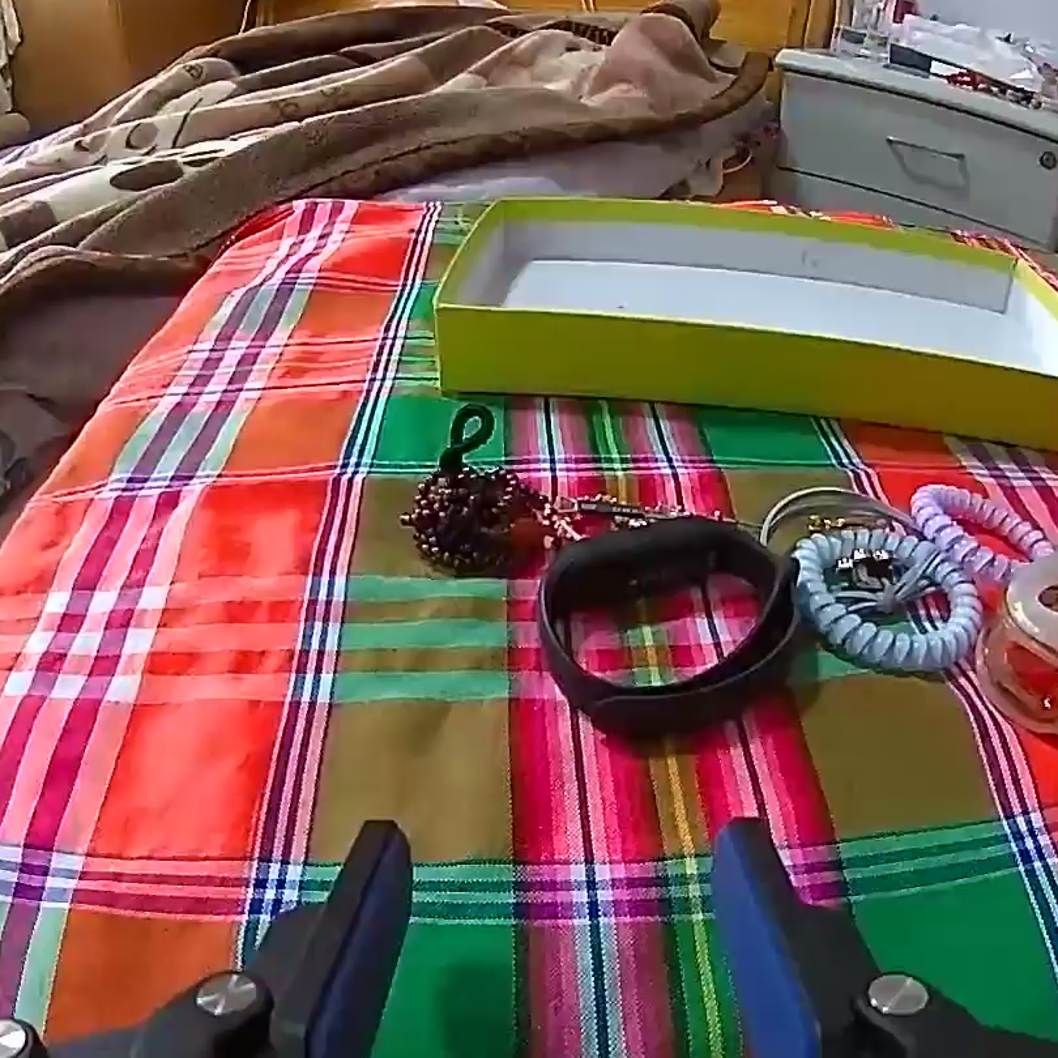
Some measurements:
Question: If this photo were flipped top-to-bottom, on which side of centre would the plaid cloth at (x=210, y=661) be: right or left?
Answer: left

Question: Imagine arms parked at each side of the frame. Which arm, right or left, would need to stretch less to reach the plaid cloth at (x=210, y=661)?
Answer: left

